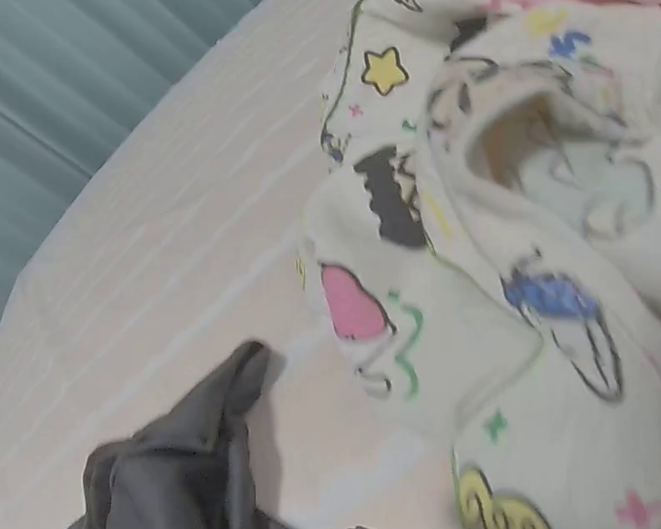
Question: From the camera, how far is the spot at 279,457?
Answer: 6.7 in

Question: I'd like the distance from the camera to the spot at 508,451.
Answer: 3.3 in

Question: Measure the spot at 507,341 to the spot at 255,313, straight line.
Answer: 6.3 in

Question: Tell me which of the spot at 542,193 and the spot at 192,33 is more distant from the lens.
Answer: the spot at 192,33

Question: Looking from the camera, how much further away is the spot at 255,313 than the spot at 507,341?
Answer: 5.3 in

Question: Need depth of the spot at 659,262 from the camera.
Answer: 2.5 in

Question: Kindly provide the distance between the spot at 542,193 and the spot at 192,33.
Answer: 57.1 in

